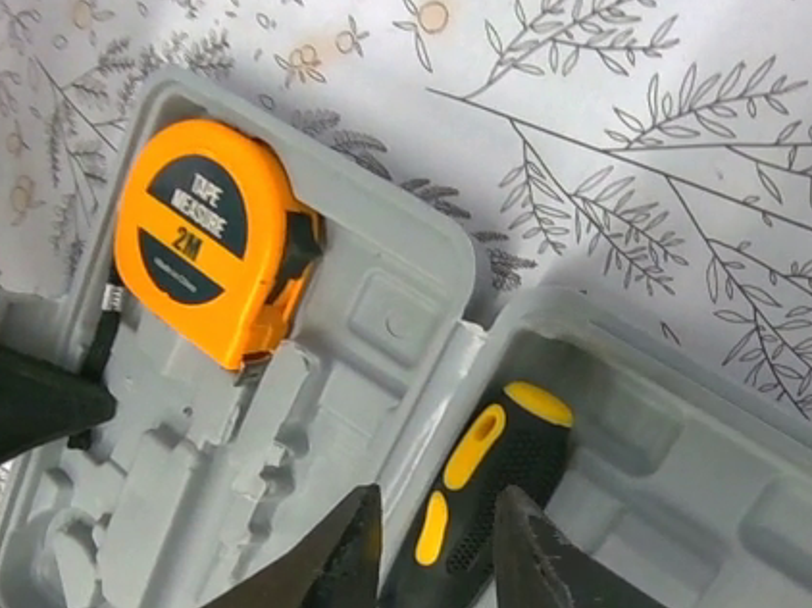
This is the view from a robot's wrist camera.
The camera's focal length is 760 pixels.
Q: In a y-up frame laid over the photo, is the y component of the offset vector from the screwdriver seen at (516, 439) toward the tape measure seen at (216, 247) negative or positive?
A: positive
Q: Ignoring the half of the frame that the part of the case seen at (751, 520) is in, which half remains to look at, left or right?
A: left
Q: Which half of a mirrored copy of this photo contains the part of the case seen at (751, 520), right or left?
A: left
Q: After a quarter turn clockwise of the image, which of the tape measure seen at (216, 247) or the screwdriver seen at (516, 439) lies closer to the right edge?
A: the tape measure
Q: Suppose the tape measure seen at (216, 247) is rotated so it points at the screwdriver seen at (516, 439). Does it then point right or left in the camera's view?
A: right
Q: Is 'go left' good advice for getting the gripper to the tape measure seen at (216, 247), judging by the camera view?
A: yes
